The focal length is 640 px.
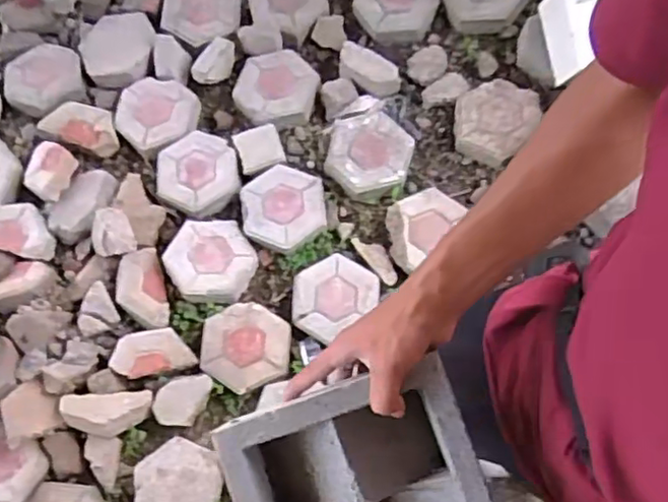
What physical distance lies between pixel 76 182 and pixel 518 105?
1105 millimetres

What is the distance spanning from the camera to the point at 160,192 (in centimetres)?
163.3

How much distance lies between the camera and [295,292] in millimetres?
1515

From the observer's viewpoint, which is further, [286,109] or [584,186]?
[286,109]

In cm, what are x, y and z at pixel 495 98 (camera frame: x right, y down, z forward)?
(39.9, -37.2, 167.8)

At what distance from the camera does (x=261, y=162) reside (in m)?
1.62

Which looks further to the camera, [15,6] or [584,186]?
[15,6]

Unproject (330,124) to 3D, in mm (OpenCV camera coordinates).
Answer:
(-11, -314, 1688)

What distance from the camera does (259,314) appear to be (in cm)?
147.9

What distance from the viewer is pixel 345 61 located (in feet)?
5.62

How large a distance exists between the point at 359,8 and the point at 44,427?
4.215ft

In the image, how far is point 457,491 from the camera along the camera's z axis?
503mm

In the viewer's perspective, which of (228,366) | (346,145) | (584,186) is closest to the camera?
(584,186)

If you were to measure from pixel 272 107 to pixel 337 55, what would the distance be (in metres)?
0.24

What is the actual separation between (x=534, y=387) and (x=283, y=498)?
24.0 cm

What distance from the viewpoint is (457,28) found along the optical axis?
1.79 meters

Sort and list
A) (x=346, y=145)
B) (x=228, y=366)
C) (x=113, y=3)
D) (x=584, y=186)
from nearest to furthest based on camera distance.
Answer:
(x=584, y=186) < (x=228, y=366) < (x=346, y=145) < (x=113, y=3)

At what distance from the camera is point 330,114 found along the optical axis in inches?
66.86

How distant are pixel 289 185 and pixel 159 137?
359 mm

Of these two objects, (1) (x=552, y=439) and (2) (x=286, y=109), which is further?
(2) (x=286, y=109)

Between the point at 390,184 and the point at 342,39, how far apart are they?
458mm

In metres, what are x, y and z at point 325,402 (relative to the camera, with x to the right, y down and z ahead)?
(-0.007, 0.124, 0.516)

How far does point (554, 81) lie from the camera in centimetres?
168.5
